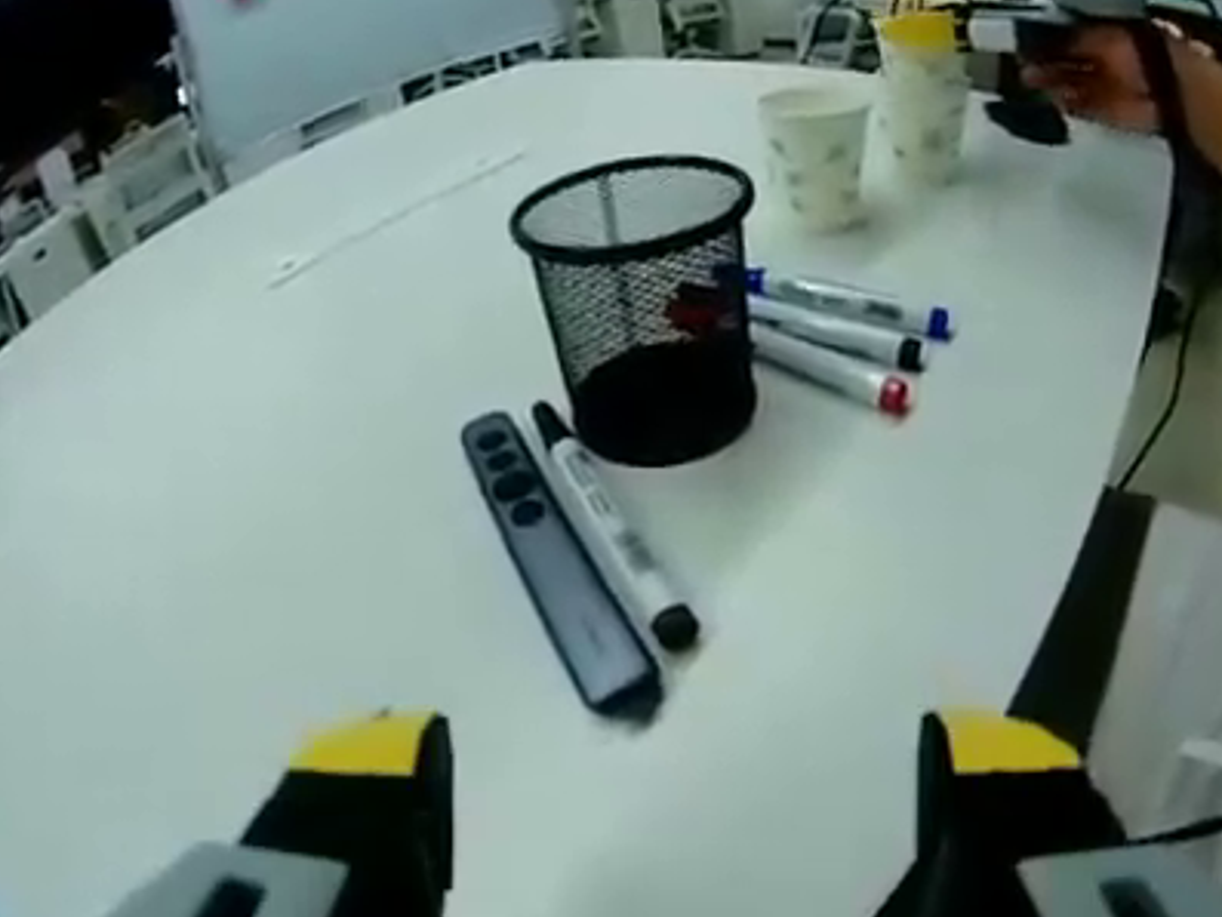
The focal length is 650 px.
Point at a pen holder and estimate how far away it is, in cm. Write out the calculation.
Location: (663, 204)
Edges: (631, 161), (636, 463)
Span in pixels = sqrt((636 - 631)^2 + (463 - 161)^2) = 302 px
Physical span: about 12.6 cm
Depth = focal length * physical span / span in pixels = 650 * 12.6 / 302 = 27.1 cm
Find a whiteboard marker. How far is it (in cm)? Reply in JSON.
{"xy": [620, 552], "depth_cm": 21.1}
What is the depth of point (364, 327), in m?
0.390
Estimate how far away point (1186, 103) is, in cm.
28.0
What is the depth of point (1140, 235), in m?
0.370
